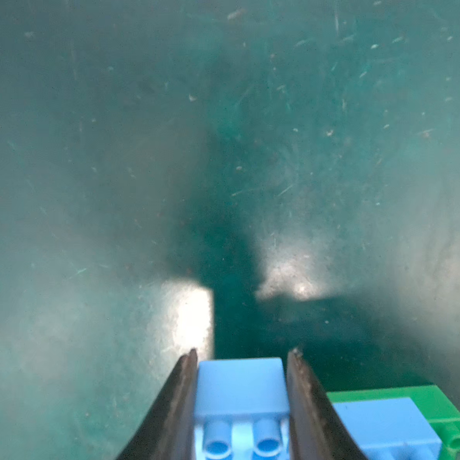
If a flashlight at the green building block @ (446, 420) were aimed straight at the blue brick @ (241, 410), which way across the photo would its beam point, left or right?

Left

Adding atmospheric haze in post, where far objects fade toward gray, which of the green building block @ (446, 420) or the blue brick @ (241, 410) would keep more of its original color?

The blue brick

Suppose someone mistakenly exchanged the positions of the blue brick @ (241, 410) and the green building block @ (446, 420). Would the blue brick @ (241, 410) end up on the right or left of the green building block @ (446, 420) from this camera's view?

Right

